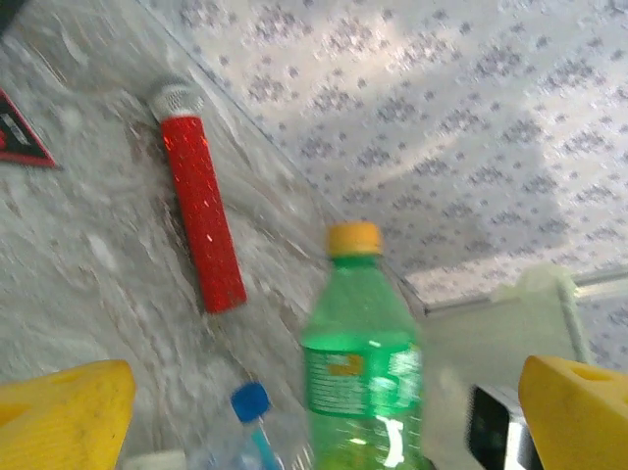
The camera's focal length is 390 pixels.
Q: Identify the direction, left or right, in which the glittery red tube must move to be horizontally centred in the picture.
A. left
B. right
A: B
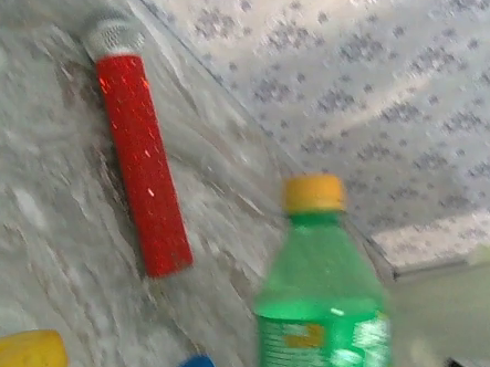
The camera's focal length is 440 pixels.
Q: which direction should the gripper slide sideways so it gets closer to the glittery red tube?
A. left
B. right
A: A
